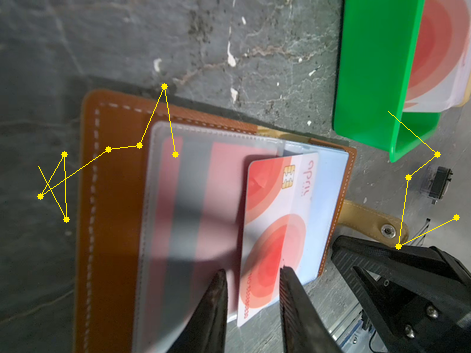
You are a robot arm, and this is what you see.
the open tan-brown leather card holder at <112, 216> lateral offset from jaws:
1.7 in left
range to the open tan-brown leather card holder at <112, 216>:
2.5 in
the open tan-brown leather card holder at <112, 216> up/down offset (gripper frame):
1.8 in up
